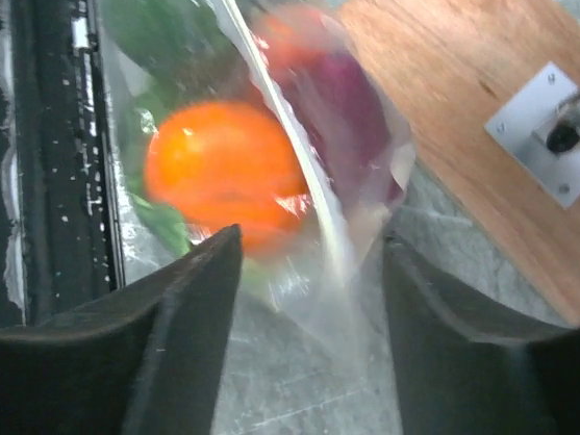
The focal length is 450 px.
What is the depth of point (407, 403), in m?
0.108
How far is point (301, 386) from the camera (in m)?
0.343
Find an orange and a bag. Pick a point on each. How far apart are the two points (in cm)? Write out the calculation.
Orange: at (221, 170), depth ≈ 19.5 cm
Bag: at (263, 132), depth ≈ 19.4 cm
Difference in the image plane ≈ 2.4 cm
Depth difference = 19.5 - 19.4 = 0.1 cm
Distance = sqrt(difference in the image plane^2 + depth difference^2) = sqrt(2.4^2 + 0.1^2) = 2.4 cm
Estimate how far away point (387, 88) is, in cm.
39.8
